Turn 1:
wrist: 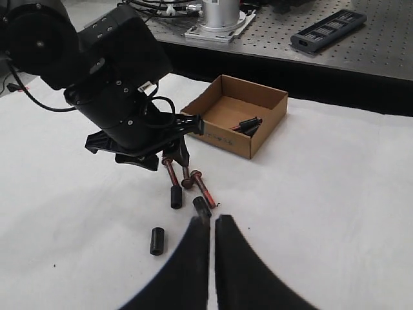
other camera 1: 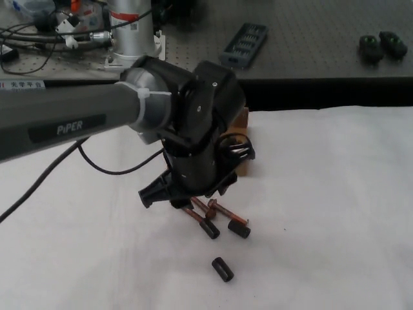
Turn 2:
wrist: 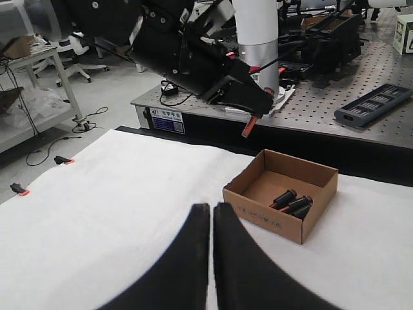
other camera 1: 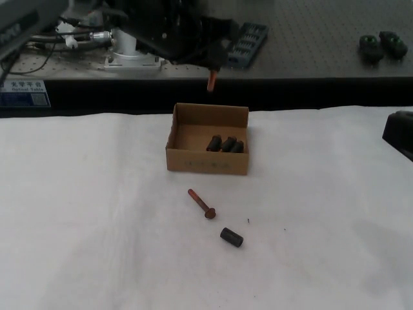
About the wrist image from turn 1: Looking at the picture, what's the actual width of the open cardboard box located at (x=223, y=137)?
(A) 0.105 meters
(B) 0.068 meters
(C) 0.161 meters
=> C
